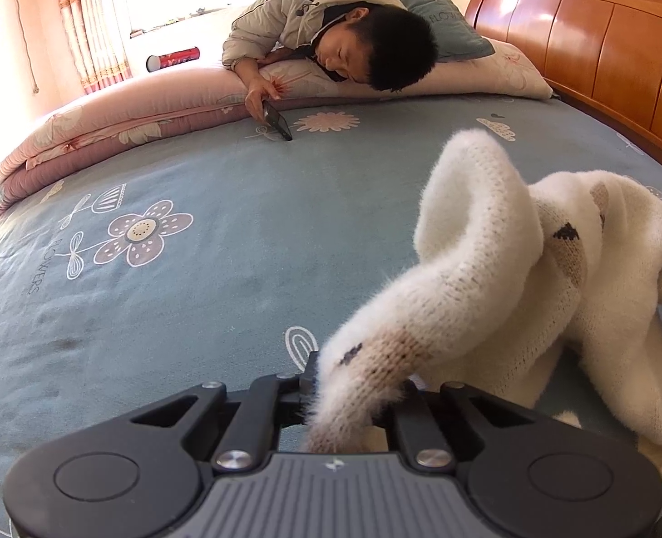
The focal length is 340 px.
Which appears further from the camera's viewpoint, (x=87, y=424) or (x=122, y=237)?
(x=122, y=237)

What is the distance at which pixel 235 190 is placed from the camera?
0.526 m

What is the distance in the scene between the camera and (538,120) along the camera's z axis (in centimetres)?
73.5

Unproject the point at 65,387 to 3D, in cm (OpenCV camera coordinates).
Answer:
(-30.1, 13.0, 27.7)

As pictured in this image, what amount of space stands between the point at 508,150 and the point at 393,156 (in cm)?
24.5

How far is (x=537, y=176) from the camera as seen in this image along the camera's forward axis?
1.667 ft

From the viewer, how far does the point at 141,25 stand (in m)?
1.651

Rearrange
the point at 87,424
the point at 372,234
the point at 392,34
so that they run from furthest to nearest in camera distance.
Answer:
the point at 392,34, the point at 372,234, the point at 87,424

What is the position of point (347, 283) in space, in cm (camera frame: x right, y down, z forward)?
(1.7, 1.6, 35.8)

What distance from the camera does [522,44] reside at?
1.011 m

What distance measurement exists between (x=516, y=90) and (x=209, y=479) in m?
1.186

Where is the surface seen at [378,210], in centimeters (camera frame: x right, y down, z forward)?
(6.4, -7.9, 45.3)

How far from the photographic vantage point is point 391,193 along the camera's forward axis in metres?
0.483

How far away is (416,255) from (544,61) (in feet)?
3.985

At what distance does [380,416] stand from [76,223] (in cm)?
68.9

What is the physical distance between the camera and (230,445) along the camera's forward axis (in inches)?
2.46

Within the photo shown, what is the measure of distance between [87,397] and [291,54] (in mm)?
898

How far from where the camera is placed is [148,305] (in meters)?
0.356

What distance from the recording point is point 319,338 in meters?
0.311

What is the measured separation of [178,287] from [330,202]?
23.7 centimetres

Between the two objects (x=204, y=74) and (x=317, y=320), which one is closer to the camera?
(x=317, y=320)

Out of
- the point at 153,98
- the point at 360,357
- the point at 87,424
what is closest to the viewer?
the point at 360,357

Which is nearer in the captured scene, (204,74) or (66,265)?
(66,265)
